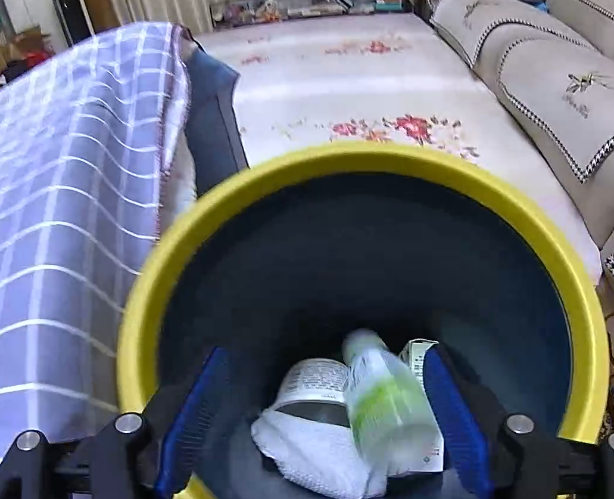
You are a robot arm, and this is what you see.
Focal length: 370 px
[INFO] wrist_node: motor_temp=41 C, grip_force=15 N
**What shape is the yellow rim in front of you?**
Round

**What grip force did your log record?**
15 N

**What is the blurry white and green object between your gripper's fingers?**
A bottle

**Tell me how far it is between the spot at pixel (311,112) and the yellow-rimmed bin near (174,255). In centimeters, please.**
108.5 cm

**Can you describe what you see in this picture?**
A dark round container with a yellow rim holds a bottle, a white cloth and a few other items, with a checked cloth on the left and a floral-patterned surface and cream sofa behind it.

